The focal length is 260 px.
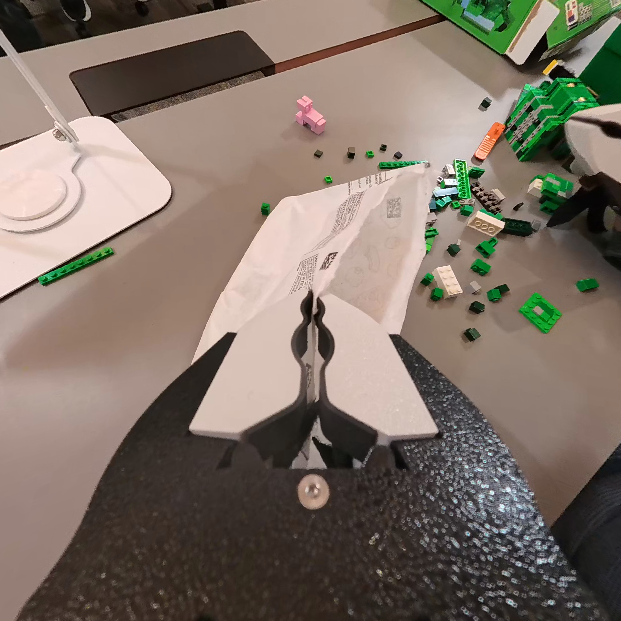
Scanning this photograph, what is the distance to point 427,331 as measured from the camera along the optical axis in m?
0.256

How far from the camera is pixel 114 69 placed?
34.8 centimetres

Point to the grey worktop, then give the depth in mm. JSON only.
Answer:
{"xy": [168, 336], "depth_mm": 233}

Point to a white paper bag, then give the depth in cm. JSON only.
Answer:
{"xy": [336, 242], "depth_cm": 13.5}

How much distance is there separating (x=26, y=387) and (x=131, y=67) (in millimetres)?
416

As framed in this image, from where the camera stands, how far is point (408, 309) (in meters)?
0.262

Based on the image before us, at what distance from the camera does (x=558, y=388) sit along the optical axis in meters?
0.245

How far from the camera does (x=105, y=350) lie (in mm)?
225

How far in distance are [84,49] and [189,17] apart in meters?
0.162

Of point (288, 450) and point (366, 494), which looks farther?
point (288, 450)

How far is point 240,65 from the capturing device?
0.374m

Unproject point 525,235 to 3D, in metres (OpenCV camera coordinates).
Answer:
(0.250, -0.087, 0.303)

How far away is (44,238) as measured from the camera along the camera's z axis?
0.252m

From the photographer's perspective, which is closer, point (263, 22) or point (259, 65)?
point (259, 65)

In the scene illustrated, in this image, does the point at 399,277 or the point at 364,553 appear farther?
the point at 399,277

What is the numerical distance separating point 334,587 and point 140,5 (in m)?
2.553

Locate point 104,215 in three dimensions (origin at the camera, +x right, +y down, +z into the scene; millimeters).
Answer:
(-211, -97, 266)

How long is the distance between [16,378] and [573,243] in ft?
1.886

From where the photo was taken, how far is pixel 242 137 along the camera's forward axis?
32.6 cm
